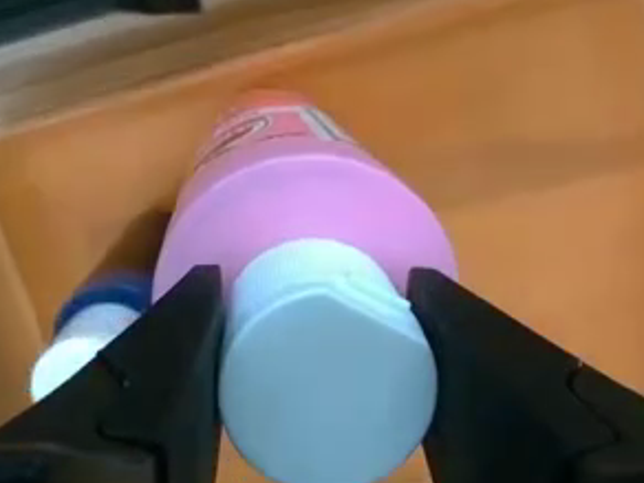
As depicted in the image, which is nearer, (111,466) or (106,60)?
(111,466)

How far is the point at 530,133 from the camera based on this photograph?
9.58 inches

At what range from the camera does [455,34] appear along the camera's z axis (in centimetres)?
23.3

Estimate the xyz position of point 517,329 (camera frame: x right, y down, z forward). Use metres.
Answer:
(0.022, 0.010, 0.087)

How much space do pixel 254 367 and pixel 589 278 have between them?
200 millimetres

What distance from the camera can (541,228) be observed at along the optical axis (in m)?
0.254

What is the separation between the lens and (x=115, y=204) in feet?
0.816

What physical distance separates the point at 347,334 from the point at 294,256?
0.051 ft

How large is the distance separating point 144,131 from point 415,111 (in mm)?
92

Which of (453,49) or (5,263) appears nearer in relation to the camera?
(453,49)

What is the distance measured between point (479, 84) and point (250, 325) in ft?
0.575

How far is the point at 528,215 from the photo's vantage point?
25.2 centimetres

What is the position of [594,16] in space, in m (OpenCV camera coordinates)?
(0.086, -0.072, 0.232)

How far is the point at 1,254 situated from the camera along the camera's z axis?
0.254m

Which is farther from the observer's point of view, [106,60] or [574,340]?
[574,340]

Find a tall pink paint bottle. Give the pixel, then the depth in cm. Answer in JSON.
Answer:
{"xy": [290, 221], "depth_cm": 10.7}

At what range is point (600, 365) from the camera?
27.0 cm

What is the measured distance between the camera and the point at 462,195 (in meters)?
0.249
